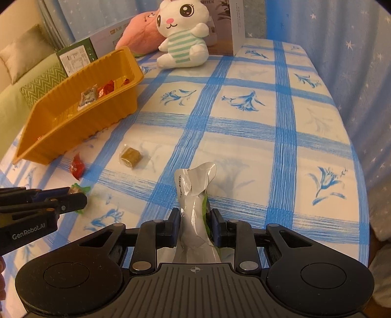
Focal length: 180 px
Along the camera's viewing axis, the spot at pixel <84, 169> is 23.6 cm out.
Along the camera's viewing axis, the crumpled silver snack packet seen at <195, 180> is 14.9 cm out.
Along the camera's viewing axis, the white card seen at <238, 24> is 33.0 cm out.
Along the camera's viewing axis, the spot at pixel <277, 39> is 43.3 cm out.
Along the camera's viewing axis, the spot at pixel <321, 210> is 15.4 cm out.
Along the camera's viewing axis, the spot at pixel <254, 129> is 22.4 cm out.
